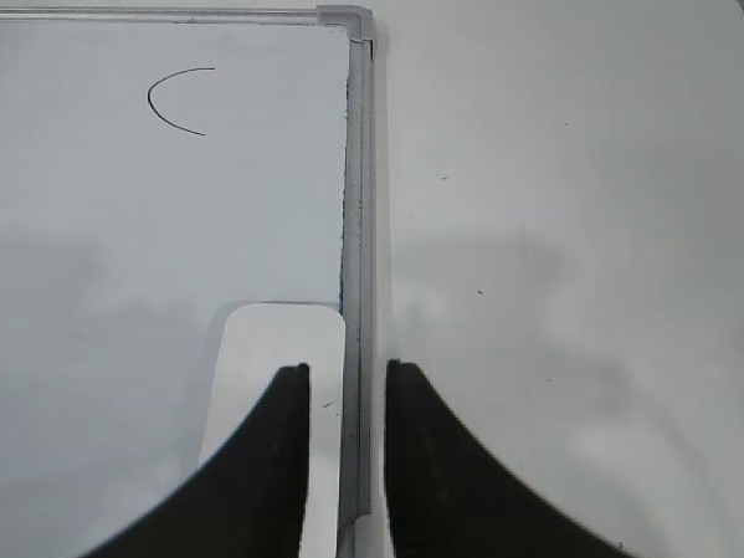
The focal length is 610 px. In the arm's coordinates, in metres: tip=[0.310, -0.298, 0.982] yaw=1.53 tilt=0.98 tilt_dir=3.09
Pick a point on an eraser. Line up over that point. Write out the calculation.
Eraser: pixel (275, 342)
Where the gripper would land: (331, 536)
Offset right in the picture ≈ -0.028 m
Offset up in the picture ≈ 0.091 m
Picture right, in the arm's axes = (cos(yaw), sin(yaw)) = (cos(1.53), sin(1.53)) = (0.041, 0.999)
Picture up, in the arm's axes = (-sin(yaw), cos(yaw)) = (-0.999, 0.041)
Move = offset right × picture right + offset up × picture up = -0.028 × (0.041, 0.999) + 0.091 × (-0.999, 0.041) = (-0.092, -0.024) m
Target = tip + move = (0.310, -0.298) + (-0.092, -0.024) = (0.218, -0.322) m
Distance to move = √((-0.092)² + (-0.024)²) = 0.095 m
Lined up to begin with (within 0.02 m)? 0.095 ≥ 0.02, so no
